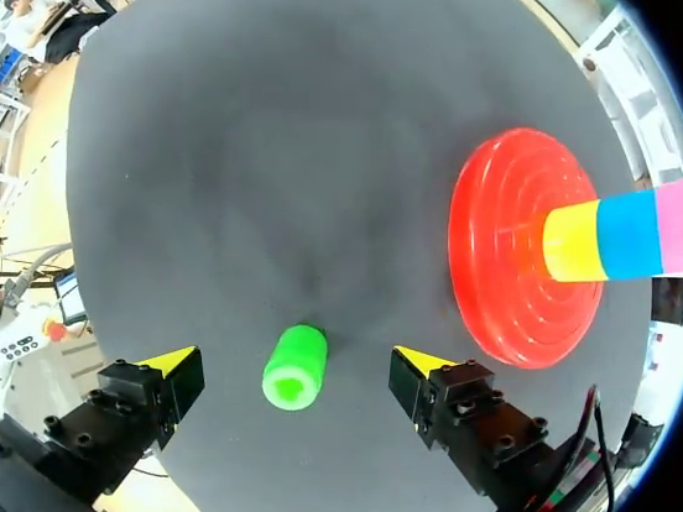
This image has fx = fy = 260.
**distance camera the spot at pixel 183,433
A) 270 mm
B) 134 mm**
B

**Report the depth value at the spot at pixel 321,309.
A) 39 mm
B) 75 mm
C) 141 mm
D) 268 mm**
C

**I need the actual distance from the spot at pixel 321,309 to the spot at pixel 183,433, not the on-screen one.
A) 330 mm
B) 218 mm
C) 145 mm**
C

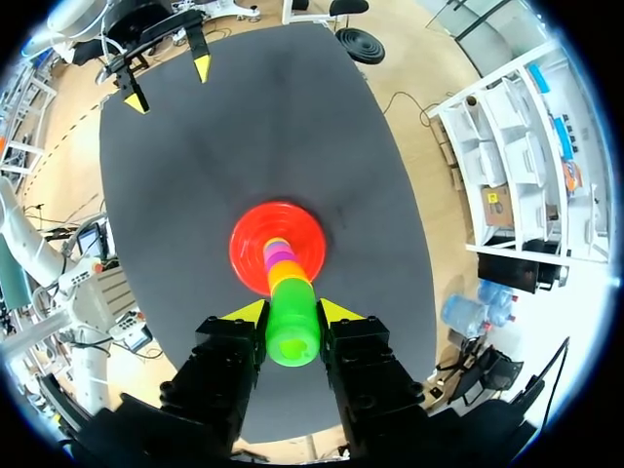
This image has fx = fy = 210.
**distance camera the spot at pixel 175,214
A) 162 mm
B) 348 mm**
B

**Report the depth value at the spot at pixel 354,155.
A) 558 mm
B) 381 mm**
B

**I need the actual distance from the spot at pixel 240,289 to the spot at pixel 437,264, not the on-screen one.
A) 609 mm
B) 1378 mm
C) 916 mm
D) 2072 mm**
B

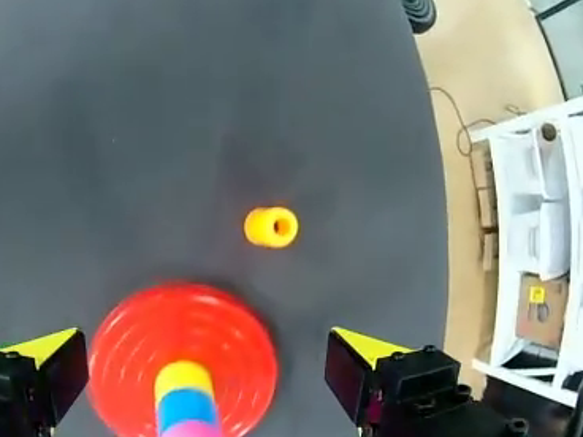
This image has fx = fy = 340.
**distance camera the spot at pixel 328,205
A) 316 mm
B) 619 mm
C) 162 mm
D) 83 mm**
A

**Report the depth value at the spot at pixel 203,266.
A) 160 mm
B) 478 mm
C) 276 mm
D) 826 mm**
C

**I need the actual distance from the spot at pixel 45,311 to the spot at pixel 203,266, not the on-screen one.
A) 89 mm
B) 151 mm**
B

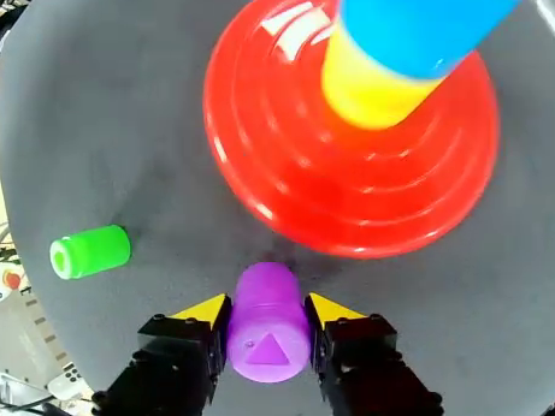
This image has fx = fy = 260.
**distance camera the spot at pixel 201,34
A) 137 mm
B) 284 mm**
A

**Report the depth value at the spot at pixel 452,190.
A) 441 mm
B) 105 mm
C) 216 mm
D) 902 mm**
B

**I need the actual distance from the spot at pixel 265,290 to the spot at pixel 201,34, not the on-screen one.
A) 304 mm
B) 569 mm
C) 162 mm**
C

